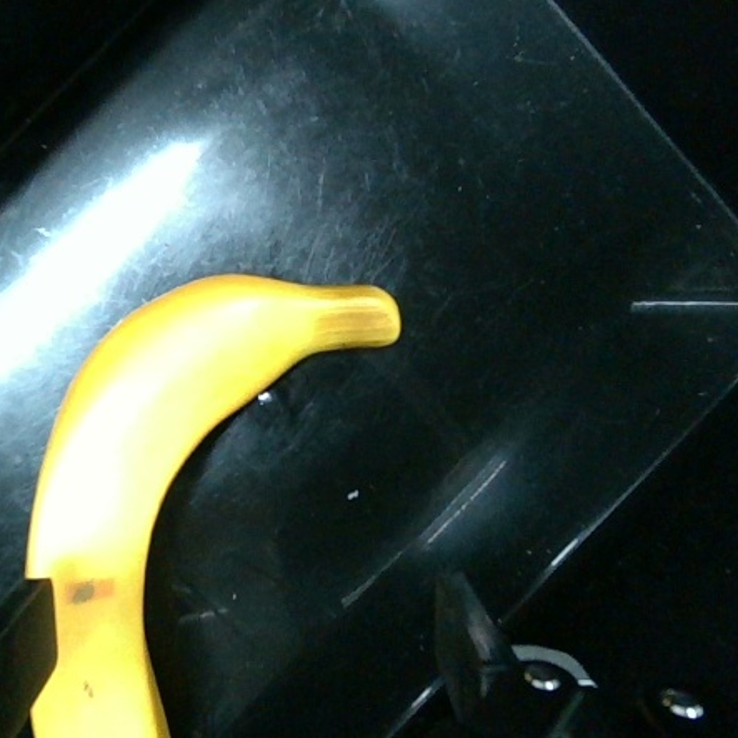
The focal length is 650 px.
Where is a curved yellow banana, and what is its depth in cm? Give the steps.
Location: (212, 342)
Opposite edges: (33, 708), (279, 282)
Size in the image = √((279 - 33)² + (708 - 282)²) = 492 px
Real size ≈ 12.6 cm
Distance = focal length × real size / size in the image = 650 × 12.6 / 492 = 16.6 cm
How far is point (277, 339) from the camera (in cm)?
17.2
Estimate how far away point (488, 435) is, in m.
0.211
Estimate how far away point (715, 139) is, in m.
0.194
